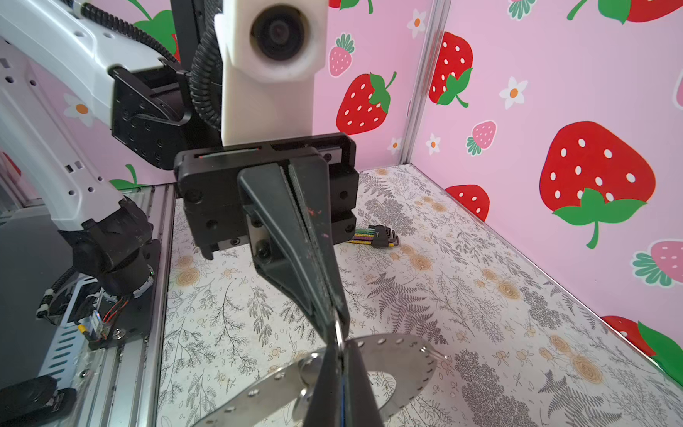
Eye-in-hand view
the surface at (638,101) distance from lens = 416 millimeters.
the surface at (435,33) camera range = 729 millimeters.
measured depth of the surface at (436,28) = 722 millimeters.
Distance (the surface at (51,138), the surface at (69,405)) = 294 millimeters.
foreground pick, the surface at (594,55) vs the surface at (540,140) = The surface at (594,55).
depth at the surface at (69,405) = 315 millimeters.
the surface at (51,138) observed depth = 292 millimeters.
